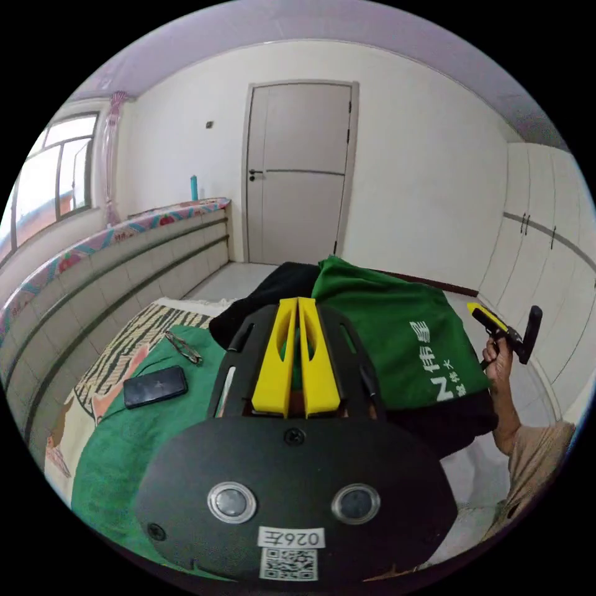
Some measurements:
- the spot at pixel [192, 370] compared to the spot at pixel [437, 202], nearer: the spot at pixel [192, 370]
- distance from camera to the spot at pixel [233, 153]: 1.63 meters
- distance to the spot at pixel [402, 234] minus distance to the spot at pixel [332, 161]: 0.24 meters
- Euclidean distance the spot at pixel [332, 161] to the spot at pixel [331, 251]: 1.11 meters
- the spot at pixel [331, 251] depth estimate: 2.16 meters
- the spot at pixel [262, 185] depth: 1.85 meters
- dist the spot at pixel [402, 234] to the spot at pixel [262, 185]: 1.82 meters
